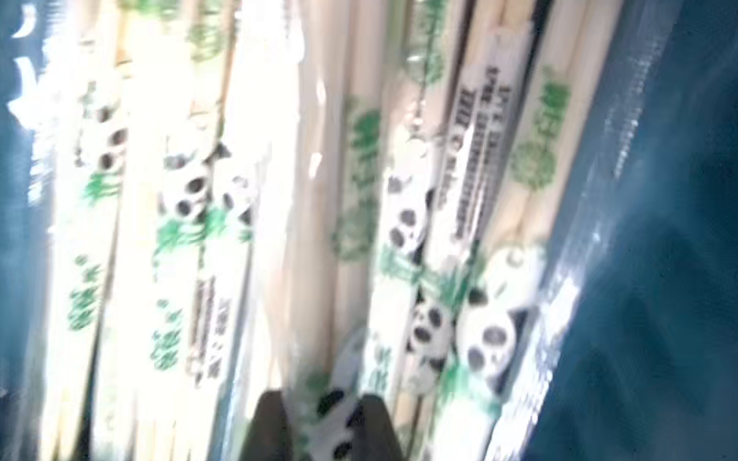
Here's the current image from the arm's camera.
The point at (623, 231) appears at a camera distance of 13.5 cm.
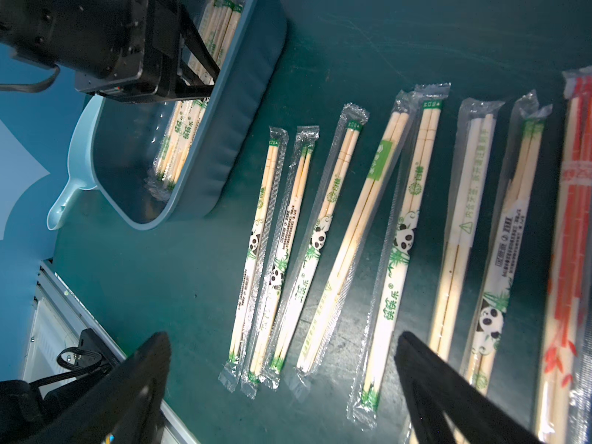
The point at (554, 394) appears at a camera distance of 14.8 cm.
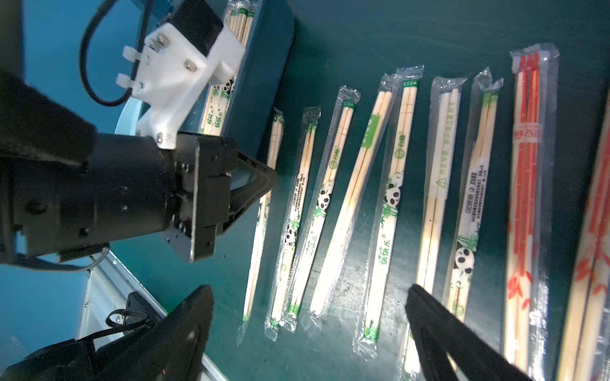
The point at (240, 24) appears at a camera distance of 28.1 cm.
